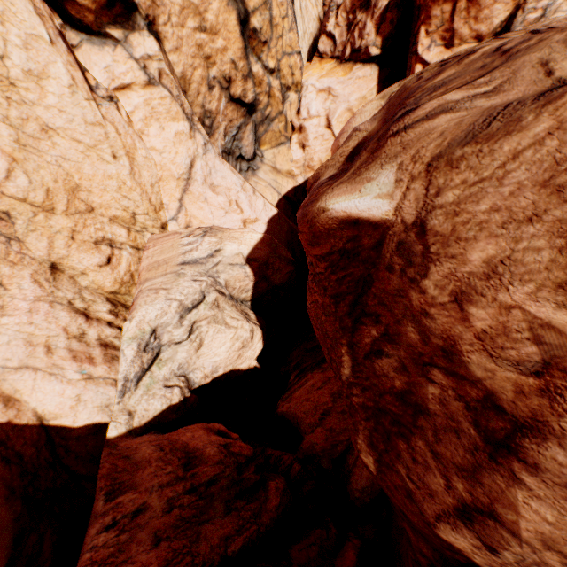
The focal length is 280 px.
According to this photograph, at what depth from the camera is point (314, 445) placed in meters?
12.6

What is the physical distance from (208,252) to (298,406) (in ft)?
28.2

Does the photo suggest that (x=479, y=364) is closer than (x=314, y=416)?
Yes

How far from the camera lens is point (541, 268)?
3.27 meters

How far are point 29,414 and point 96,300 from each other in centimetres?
476

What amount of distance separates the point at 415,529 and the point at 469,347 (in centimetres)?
489

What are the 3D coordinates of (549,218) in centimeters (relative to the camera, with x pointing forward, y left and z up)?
(330, -310, 76)

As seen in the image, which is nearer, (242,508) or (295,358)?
(242,508)

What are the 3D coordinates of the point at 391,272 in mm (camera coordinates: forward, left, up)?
(4652, -1766, 182)

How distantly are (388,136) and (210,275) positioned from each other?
30.4 feet

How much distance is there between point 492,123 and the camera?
4.21m

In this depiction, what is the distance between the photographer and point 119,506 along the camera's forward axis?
7148 mm

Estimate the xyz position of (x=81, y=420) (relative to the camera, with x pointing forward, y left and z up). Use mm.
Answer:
(9430, 6733, -4553)

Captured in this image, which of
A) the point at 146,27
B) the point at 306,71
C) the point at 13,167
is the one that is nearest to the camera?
the point at 13,167

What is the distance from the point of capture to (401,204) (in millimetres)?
4555

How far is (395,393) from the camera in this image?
206 inches

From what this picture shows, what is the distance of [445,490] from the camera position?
181 inches

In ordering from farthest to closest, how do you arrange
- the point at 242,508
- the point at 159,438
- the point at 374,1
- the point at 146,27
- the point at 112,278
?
1. the point at 374,1
2. the point at 146,27
3. the point at 112,278
4. the point at 159,438
5. the point at 242,508

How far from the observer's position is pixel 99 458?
9.29 meters

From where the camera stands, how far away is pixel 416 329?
4.35m

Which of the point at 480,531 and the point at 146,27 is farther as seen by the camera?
the point at 146,27

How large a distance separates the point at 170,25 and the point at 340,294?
18.7 metres

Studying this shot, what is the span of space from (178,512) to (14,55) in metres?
16.9
